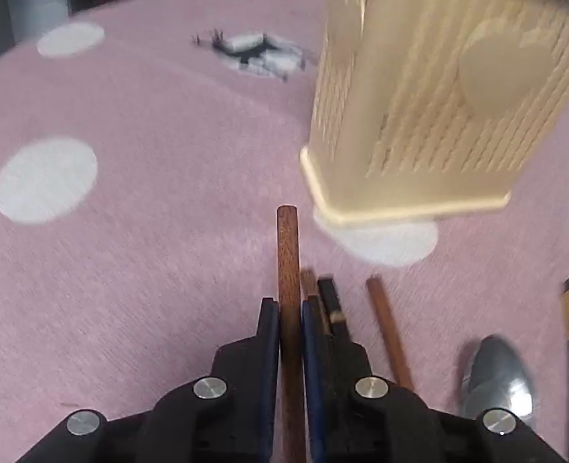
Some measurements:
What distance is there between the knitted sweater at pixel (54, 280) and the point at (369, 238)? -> I can't tell, because I don't see any knitted sweater.
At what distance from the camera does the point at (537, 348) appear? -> 18 cm
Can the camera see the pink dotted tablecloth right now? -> yes
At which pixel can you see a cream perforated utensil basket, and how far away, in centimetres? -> (450, 76), 15 cm
